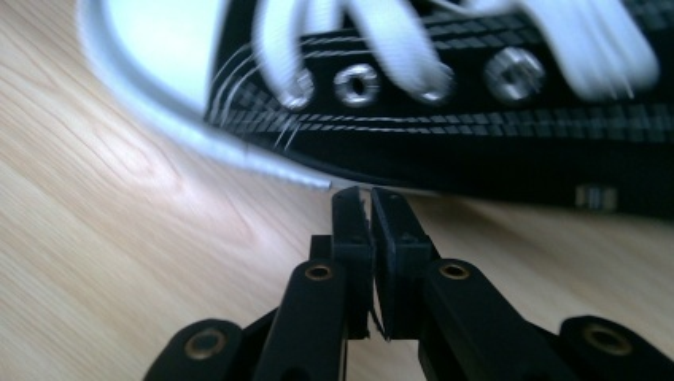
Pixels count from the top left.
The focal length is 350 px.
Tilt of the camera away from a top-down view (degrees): 5 deg
